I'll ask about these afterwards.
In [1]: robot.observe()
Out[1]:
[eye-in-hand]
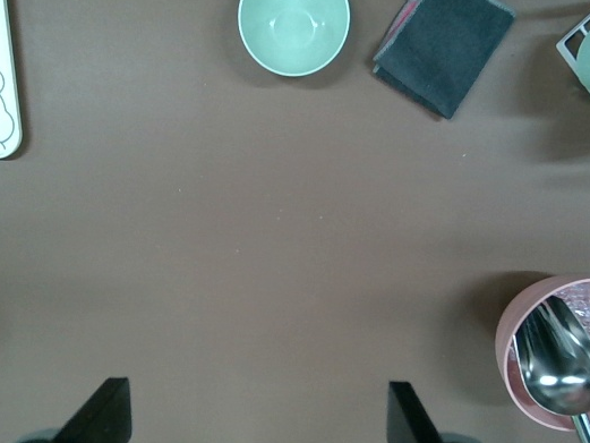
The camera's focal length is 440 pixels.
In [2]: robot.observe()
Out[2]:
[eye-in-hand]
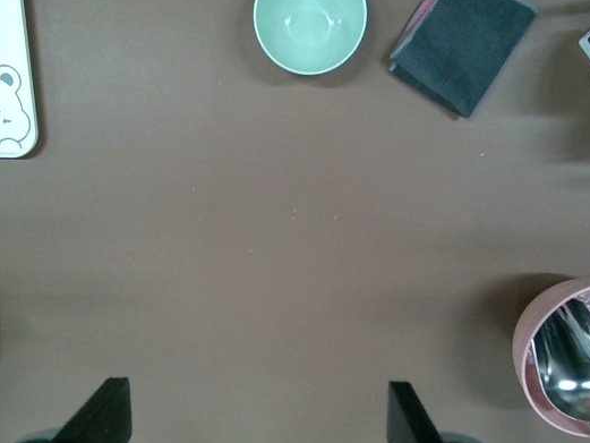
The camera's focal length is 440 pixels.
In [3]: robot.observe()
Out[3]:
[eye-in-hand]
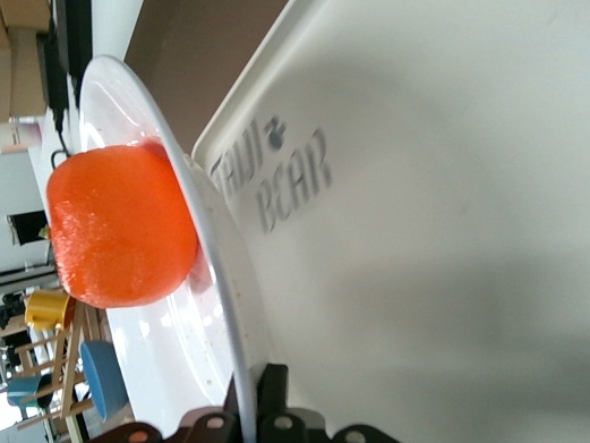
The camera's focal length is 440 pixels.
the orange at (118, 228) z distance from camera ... 16.6 centimeters
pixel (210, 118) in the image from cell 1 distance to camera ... 54.2 centimeters
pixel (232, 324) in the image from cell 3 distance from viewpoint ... 11.4 centimeters
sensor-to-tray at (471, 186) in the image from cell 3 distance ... 16.8 centimeters
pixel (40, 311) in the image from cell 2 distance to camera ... 59.5 centimeters
